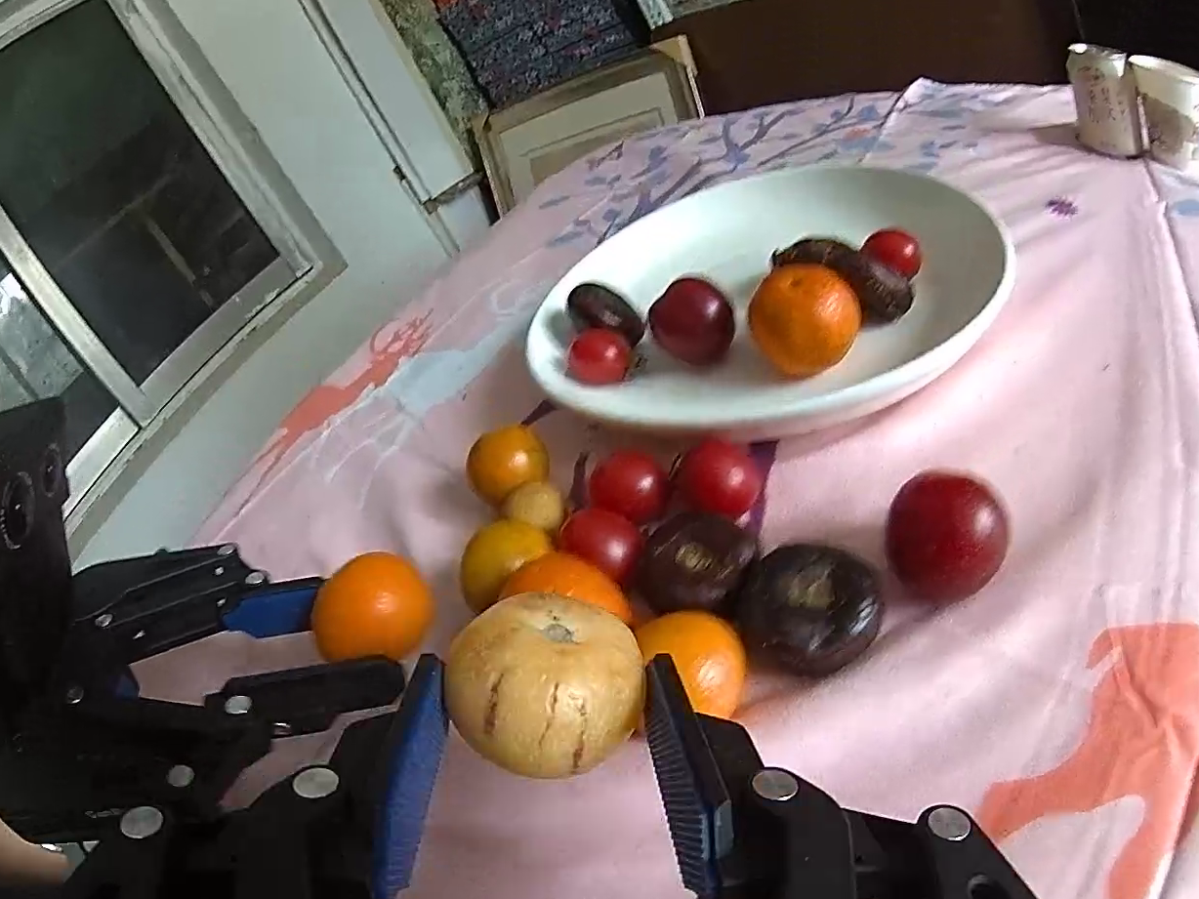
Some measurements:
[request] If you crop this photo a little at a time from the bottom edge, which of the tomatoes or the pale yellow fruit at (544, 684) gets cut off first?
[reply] the pale yellow fruit
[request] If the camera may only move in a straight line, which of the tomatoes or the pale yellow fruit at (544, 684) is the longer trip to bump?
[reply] the tomatoes
